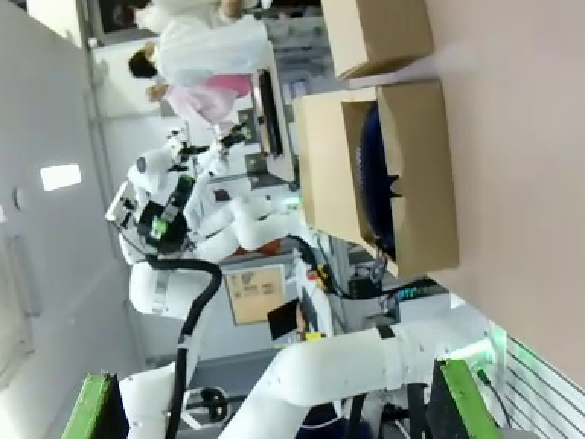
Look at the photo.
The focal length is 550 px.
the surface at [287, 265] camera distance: 357.0 cm
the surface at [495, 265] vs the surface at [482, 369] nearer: The surface at [495, 265]
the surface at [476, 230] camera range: 63.9 cm
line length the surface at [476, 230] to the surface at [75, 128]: 492.5 cm
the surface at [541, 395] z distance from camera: 76.8 cm
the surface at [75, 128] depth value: 492.8 cm
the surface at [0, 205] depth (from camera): 302.1 cm
